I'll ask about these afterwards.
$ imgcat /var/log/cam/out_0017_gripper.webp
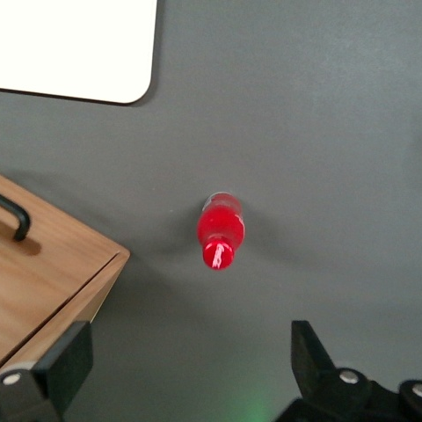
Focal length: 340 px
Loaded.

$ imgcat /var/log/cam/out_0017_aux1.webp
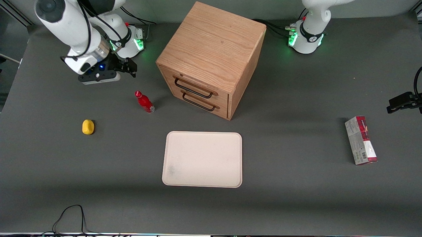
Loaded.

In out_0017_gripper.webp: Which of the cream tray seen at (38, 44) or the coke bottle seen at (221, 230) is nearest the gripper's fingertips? the coke bottle
